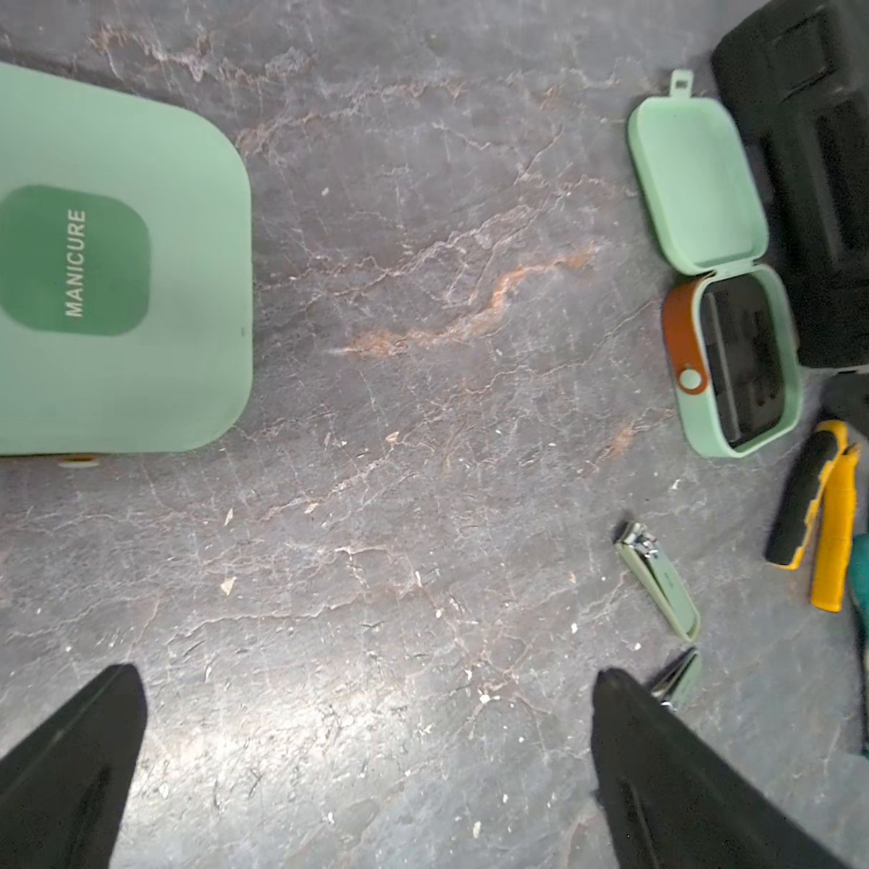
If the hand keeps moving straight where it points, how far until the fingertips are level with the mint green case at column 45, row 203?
92 mm
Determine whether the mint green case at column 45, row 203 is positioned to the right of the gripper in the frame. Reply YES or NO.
NO
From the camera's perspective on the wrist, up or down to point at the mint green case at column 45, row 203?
up
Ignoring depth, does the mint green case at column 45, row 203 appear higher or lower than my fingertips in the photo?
higher
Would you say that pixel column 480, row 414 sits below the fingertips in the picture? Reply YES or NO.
NO
